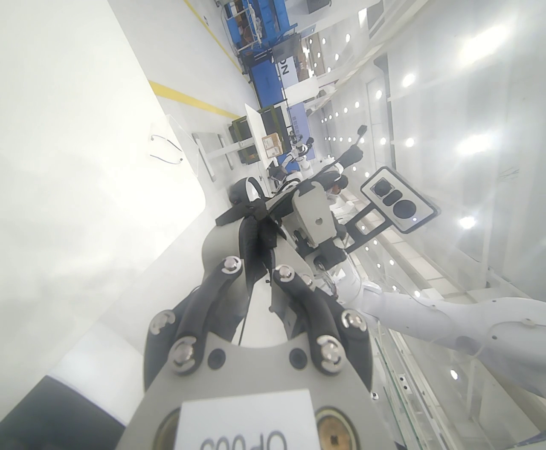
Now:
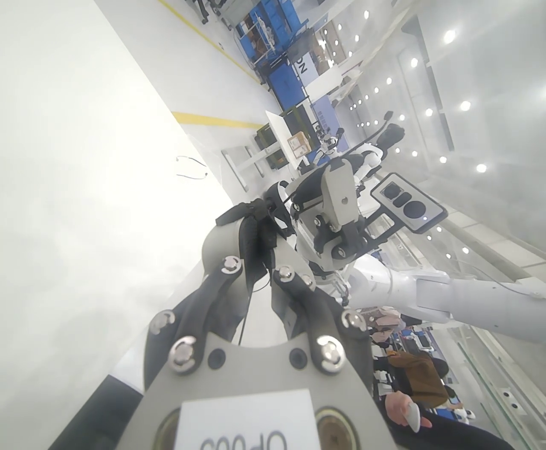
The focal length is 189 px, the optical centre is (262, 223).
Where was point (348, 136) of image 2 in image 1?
[316, 147]
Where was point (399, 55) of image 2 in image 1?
[368, 84]
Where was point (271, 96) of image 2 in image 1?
[250, 89]
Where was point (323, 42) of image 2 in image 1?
[307, 51]
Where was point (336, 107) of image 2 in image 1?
[310, 116]
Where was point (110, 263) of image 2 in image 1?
[67, 245]
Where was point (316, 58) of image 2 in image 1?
[299, 64]
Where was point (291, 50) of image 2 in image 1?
[277, 48]
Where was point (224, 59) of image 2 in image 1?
[207, 36]
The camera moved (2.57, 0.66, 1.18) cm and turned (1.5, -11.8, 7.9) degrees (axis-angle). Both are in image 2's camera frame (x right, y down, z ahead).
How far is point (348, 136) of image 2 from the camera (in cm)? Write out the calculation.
Same point in image 1: (316, 147)
Lens distortion: small
With the camera's turn undone = (316, 147) rotated by (-1.5, 11.8, -7.9) degrees = (348, 137)
Shift in y = 137 − 136 = 1 px, too small to triangulate
Estimated depth ≈ 619.7 cm
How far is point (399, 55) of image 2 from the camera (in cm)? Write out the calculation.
Same point in image 1: (368, 84)
Lens distortion: small
With the camera's turn undone = (368, 84) rotated by (-1.5, 11.8, -7.9) degrees = (400, 55)
Shift in x = 400 − 399 = 1 px, too small to triangulate
Estimated depth ≈ 493.9 cm
